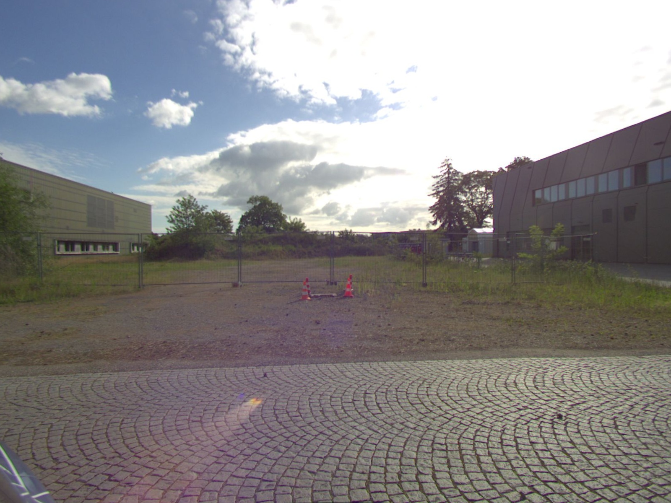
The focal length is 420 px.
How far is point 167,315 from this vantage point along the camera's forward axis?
31.1 ft

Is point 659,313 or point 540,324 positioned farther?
point 659,313

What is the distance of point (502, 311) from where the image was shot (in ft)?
31.7

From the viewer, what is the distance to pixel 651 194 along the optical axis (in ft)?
95.0

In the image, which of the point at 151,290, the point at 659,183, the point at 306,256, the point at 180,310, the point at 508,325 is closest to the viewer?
the point at 508,325

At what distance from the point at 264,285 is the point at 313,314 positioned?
7.48 m

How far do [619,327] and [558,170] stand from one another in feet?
117

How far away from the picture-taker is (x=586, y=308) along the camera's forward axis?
9.98 m

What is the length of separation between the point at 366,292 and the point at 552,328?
6.11 meters

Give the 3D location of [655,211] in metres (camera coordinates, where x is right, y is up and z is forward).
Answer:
(21.98, 2.64, 28.56)

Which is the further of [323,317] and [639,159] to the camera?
[639,159]

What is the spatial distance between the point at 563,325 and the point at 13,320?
36.8 ft

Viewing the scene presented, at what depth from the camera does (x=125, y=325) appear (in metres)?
8.27

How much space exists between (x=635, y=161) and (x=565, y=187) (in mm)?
8349

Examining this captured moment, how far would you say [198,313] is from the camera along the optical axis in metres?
9.61

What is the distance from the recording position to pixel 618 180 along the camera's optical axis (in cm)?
3459

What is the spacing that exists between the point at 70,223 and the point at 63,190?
4.27 meters

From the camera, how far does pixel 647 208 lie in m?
29.3

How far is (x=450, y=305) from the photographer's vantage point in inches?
416

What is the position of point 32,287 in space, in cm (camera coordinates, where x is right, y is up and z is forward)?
(-1038, -121, 1442)

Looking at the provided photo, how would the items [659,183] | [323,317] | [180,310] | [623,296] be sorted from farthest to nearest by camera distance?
[659,183]
[623,296]
[180,310]
[323,317]

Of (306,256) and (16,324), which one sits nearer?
(16,324)

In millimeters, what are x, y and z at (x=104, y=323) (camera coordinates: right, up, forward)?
(-4656, -1413, 8469)
